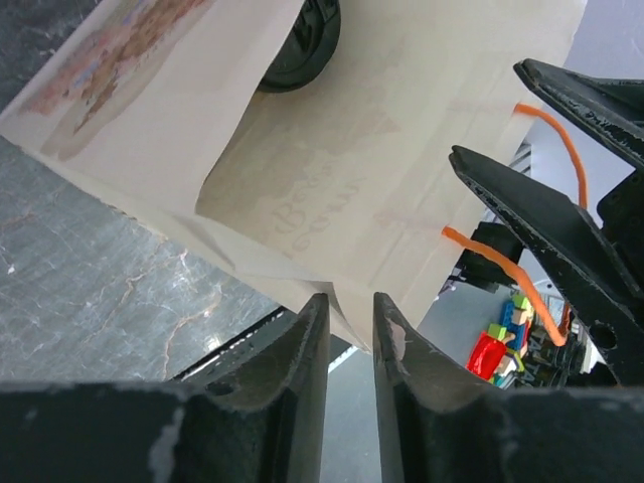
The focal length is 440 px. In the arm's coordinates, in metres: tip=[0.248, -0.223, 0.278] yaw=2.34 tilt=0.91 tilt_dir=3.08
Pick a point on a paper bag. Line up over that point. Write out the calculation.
Paper bag: pixel (320, 206)
Going straight down, the gripper lands at: (111, 188)
Gap right in the picture ≈ 0.057 m
Gap up in the picture ≈ 0.007 m (as if seen from straight overhead; perspective puts the point's pixel below the landing spot)
Picture right, in the arm's axes = (cos(yaw), sin(yaw)) = (cos(2.34), sin(2.34)) = (-0.696, 0.718)
Picture up, in the arm's axes = (-sin(yaw), cos(yaw)) = (-0.718, -0.696)
Move = gap right × picture right + gap up × picture up = 0.057 × (-0.696, 0.718) + 0.007 × (-0.718, -0.696) = (-0.045, 0.036) m
Target = tip + move = (0.248, -0.223) + (-0.045, 0.036) = (0.203, -0.187) m
Distance to move = √((-0.045)² + 0.036²) = 0.058 m
Lined up before the move (within 0.02 m)? 0.058 ≥ 0.02, so no
